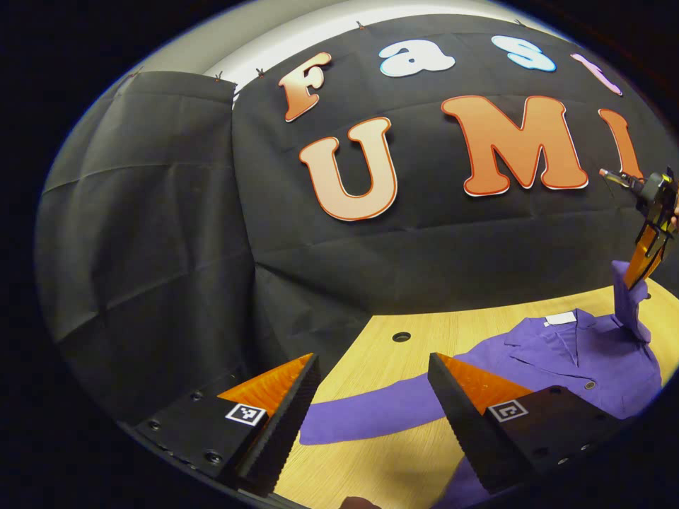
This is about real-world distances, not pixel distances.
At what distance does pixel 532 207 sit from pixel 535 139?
0.719 ft

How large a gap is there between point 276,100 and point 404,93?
0.513 metres

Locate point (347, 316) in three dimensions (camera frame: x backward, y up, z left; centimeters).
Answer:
(-87.8, -28.2, -2.8)

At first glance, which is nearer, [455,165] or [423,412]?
[423,412]

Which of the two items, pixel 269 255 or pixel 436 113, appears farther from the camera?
pixel 269 255

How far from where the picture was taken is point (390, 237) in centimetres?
67.6

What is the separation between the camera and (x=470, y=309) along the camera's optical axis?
0.653 meters

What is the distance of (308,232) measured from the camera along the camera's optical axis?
800mm

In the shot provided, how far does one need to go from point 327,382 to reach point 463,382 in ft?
1.660

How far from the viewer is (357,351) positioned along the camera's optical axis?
618 millimetres

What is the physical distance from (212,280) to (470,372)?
84.1cm

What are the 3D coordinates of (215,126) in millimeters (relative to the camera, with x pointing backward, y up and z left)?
(-707, 614, 556)

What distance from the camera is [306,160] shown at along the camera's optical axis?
0.698 m

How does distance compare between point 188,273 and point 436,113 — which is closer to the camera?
point 436,113

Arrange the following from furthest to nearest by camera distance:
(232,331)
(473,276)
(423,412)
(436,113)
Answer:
(232,331) → (473,276) → (436,113) → (423,412)

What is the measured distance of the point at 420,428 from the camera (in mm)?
276

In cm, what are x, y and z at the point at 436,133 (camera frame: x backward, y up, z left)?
(-48.9, 37.8, -24.6)

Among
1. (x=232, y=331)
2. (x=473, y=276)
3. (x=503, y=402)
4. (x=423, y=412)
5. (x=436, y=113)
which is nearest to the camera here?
(x=503, y=402)

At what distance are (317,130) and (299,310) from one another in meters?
0.790

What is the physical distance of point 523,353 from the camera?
350 mm

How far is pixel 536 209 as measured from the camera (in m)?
0.414

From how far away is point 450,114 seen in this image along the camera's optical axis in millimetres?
439

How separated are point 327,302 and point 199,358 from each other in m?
0.576
